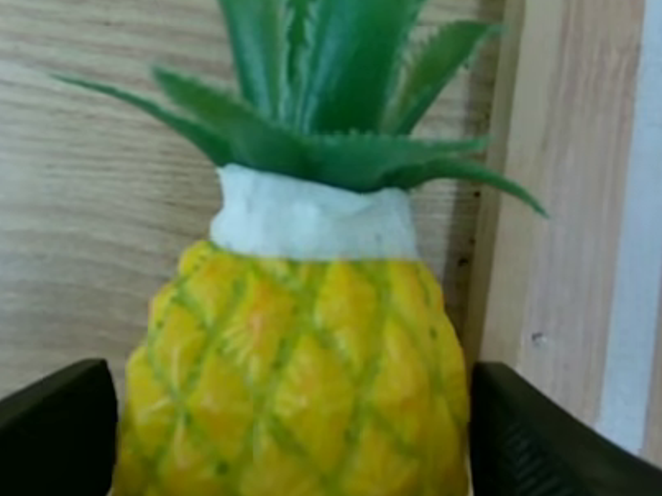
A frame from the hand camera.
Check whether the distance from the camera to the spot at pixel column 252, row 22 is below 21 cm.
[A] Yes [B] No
A
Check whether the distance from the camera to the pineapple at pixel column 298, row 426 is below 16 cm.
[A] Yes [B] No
A
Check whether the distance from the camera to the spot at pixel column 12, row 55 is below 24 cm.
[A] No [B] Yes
B
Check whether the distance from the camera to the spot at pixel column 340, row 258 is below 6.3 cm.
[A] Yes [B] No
B
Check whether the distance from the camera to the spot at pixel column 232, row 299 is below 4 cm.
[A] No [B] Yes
A
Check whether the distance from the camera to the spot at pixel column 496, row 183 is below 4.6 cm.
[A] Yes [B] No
B
